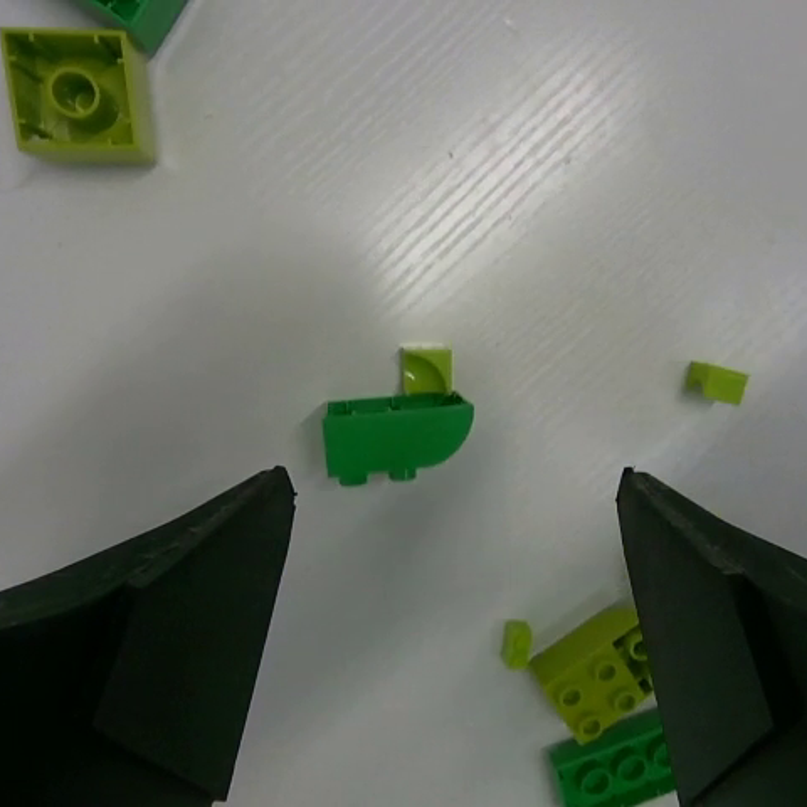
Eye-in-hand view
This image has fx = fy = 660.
Depth to the big green lego @ (78, 83), please.
a. 19 cm b. 12 cm c. 8 cm d. 5 cm
a. 19 cm
How far must I translate sideways so my jaws align with the big green lego @ (78, 83)?
a. 11 cm to the right b. 11 cm to the left
b. 11 cm to the left
